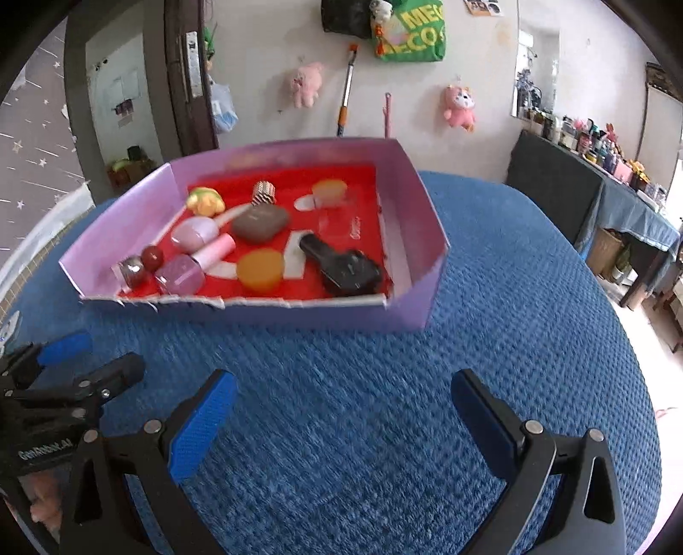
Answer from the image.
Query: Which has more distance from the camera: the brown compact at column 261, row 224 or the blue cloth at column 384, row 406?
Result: brown compact
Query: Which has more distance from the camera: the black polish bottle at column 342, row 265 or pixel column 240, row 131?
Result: pixel column 240, row 131
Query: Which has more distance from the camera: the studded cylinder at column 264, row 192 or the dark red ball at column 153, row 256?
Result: studded cylinder
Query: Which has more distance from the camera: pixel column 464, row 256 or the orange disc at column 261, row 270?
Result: pixel column 464, row 256
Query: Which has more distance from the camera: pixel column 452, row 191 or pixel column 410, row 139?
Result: pixel column 410, row 139
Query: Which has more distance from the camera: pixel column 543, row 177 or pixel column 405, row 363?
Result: pixel column 543, row 177
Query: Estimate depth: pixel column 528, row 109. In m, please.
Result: 0.874
